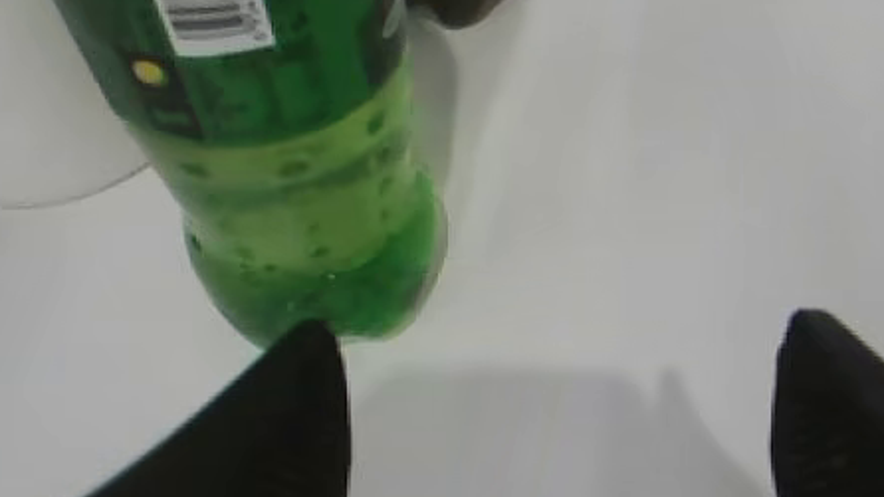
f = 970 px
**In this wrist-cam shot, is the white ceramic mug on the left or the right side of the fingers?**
Left.

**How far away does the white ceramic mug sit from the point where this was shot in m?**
I'd say 0.228 m.

